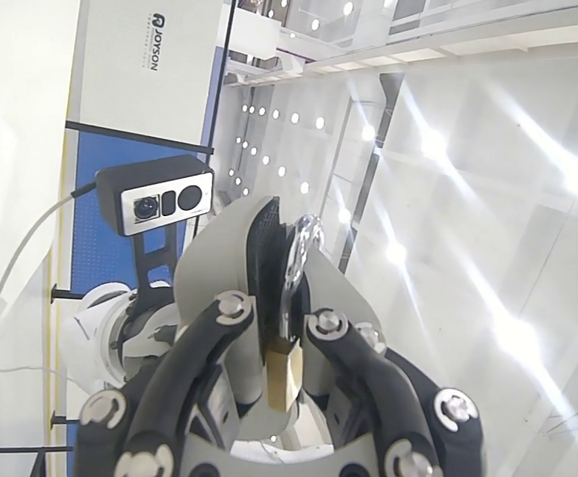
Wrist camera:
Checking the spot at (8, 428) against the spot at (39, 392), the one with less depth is the spot at (8, 428).
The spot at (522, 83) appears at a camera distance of 439 cm.
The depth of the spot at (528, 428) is 442 cm.
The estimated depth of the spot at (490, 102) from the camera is 479 cm.
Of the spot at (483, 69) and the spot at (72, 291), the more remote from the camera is the spot at (483, 69).
